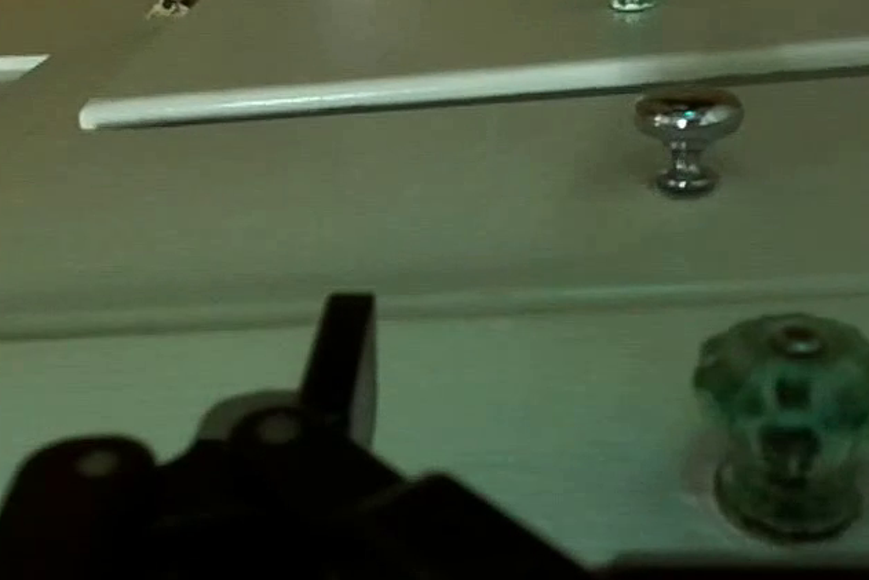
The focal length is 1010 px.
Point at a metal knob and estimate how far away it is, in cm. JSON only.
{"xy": [685, 141], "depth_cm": 28.5}
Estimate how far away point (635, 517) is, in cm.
16.7
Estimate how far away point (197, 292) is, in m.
0.268
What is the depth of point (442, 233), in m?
0.287
